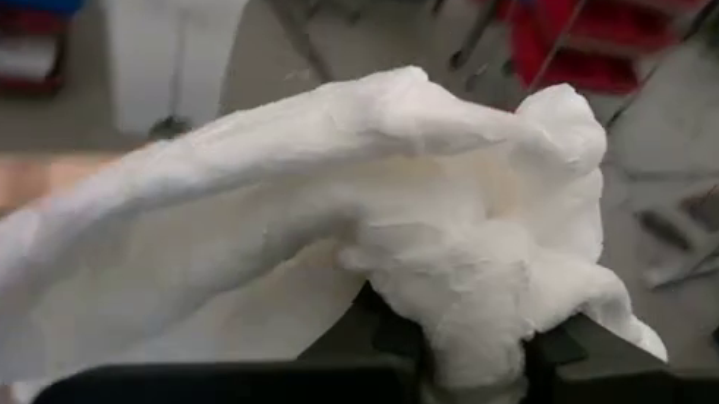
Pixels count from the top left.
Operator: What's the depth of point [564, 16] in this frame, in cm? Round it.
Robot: Around 241 centimeters
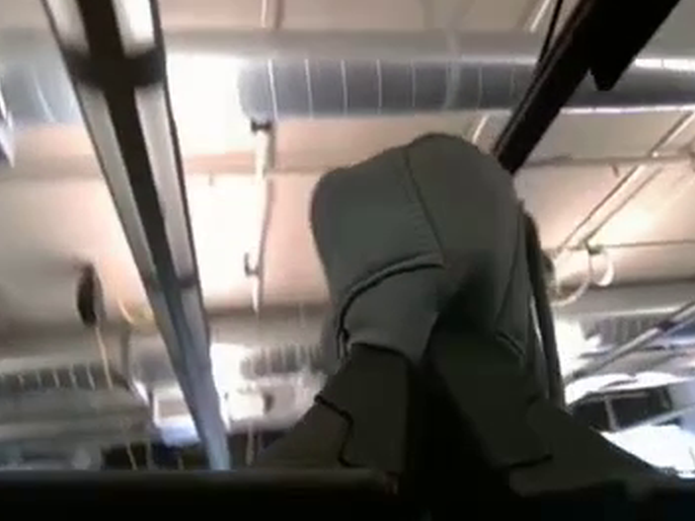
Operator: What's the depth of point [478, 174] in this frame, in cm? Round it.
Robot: Around 11 centimeters
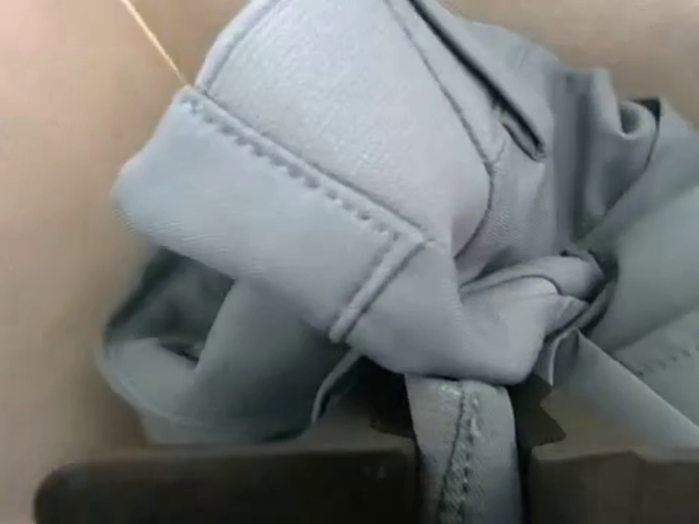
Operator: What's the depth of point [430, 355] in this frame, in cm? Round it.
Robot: Around 7 centimeters
